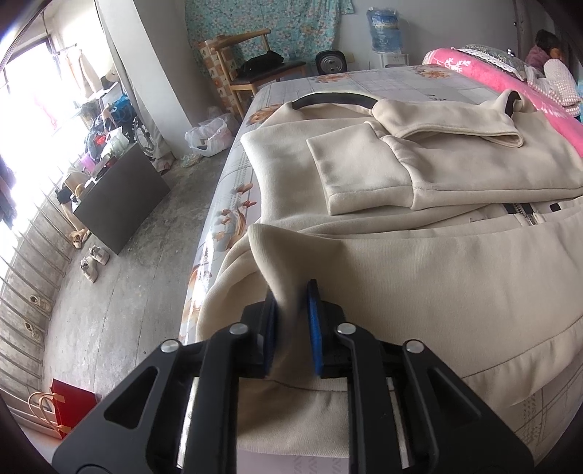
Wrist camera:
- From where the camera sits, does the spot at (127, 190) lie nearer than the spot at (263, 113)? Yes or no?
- No
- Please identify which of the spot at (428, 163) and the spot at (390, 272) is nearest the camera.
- The spot at (390, 272)
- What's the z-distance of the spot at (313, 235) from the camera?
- 140 mm
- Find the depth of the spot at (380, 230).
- 140 mm
